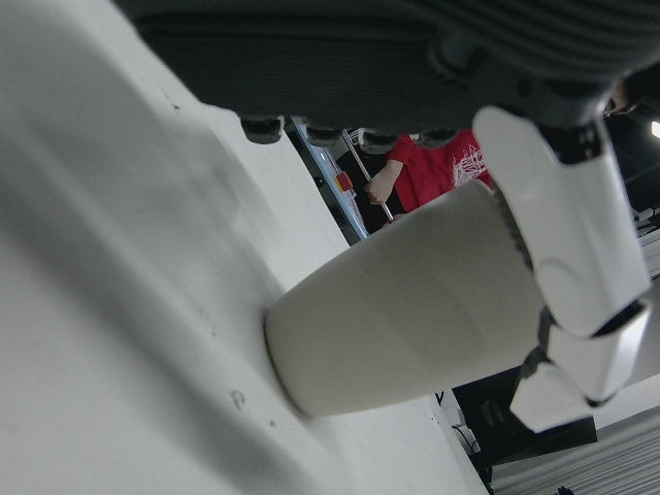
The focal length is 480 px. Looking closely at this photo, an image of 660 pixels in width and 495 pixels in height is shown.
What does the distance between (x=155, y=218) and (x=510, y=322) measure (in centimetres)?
12.3

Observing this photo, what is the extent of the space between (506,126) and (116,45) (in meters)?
0.170

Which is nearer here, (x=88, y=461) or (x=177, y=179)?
(x=88, y=461)

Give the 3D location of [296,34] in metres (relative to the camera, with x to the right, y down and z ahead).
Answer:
(-0.006, -0.033, 0.075)

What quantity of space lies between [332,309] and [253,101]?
10.7 centimetres

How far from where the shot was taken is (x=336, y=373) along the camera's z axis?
181 millimetres

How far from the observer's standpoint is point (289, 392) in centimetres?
19.4

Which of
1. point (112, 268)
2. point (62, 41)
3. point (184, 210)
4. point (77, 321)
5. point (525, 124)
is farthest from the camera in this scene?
point (184, 210)

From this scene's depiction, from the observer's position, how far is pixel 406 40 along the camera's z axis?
75 mm

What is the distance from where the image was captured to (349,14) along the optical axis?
72 millimetres

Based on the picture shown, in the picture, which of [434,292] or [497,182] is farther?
[434,292]

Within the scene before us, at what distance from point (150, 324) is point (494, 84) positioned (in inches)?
3.97

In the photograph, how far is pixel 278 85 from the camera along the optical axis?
0.084 meters

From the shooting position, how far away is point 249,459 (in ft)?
0.471

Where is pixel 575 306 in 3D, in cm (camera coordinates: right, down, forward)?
(4.4, 1.1, 8.7)

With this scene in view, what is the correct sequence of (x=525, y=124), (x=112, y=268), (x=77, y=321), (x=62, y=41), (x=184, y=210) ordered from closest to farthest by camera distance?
(x=525, y=124)
(x=77, y=321)
(x=112, y=268)
(x=62, y=41)
(x=184, y=210)

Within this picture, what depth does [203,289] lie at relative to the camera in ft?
0.547

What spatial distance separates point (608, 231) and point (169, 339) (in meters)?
0.109

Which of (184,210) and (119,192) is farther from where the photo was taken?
(184,210)

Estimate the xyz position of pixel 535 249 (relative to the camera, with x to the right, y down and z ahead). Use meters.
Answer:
(0.037, 0.001, 0.087)

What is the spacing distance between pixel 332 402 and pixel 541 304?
0.286 ft

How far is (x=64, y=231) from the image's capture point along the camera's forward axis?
4.34 inches

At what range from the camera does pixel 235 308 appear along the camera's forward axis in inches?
7.30
